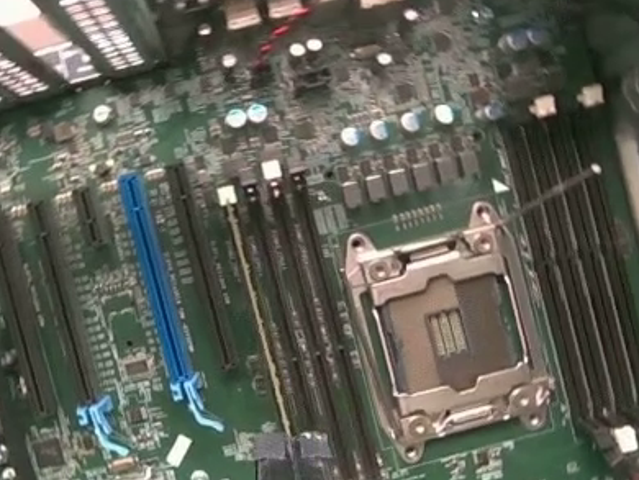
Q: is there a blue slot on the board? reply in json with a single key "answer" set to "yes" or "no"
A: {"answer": "yes"}
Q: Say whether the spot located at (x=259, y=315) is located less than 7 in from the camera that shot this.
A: No
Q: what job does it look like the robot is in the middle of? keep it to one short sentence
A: it looks like it's working on assembling or servicing a computer motherboard.
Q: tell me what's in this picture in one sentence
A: a green circuit board seen from above, with a metal-framed cpu socket, long dark slots on both sides of it, a blue slot to the left and a dark gripper at the bottom edge.
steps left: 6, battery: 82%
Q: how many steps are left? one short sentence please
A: there are 6 steps left.
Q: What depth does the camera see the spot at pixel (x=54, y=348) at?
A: 10.7 in
